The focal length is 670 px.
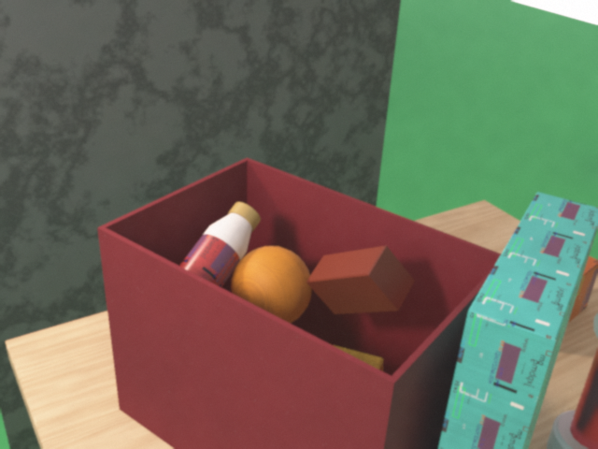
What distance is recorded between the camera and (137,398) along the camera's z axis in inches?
26.21

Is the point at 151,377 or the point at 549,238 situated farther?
the point at 151,377

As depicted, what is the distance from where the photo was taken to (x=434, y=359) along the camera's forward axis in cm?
49.9

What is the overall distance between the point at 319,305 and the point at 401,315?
0.346 ft

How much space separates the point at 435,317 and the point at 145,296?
27.5 centimetres

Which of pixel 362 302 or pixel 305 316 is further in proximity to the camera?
pixel 305 316

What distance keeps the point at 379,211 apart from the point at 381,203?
1938 millimetres

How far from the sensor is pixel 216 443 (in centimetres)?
60.7

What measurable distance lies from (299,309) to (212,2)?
0.607 metres

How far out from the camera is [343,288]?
602 mm

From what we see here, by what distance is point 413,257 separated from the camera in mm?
638

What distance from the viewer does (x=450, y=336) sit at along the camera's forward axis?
0.512m

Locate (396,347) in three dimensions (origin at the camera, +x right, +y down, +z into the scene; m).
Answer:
(0.101, 0.127, 0.696)

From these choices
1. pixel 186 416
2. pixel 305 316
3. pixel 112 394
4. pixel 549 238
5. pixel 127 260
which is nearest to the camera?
pixel 549 238

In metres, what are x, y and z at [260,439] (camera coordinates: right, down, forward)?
(-0.032, 0.179, 0.561)

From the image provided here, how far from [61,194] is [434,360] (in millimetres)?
745

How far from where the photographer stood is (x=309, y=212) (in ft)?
2.292

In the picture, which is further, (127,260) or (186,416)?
(186,416)

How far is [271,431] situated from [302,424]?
0.135 feet

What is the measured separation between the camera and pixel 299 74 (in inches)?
46.80

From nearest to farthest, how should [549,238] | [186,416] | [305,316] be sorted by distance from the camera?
[549,238], [186,416], [305,316]

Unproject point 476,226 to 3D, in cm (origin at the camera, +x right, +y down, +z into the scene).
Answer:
(28.2, 0.4, 106.9)

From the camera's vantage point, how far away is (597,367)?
1.993 ft
